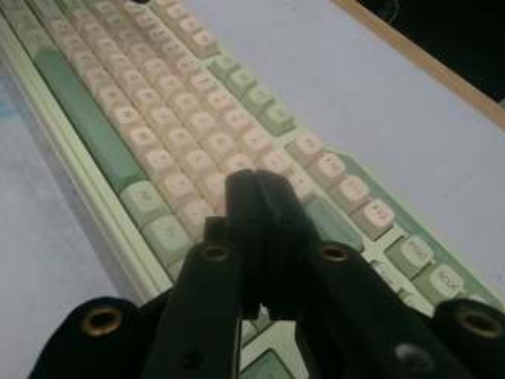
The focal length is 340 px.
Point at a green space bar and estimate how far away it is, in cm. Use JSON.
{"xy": [122, 169], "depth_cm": 17.8}
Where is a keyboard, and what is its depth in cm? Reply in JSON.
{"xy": [161, 116], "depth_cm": 20.4}
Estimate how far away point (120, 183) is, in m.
0.175
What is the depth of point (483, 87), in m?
1.417
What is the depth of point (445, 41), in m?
1.522
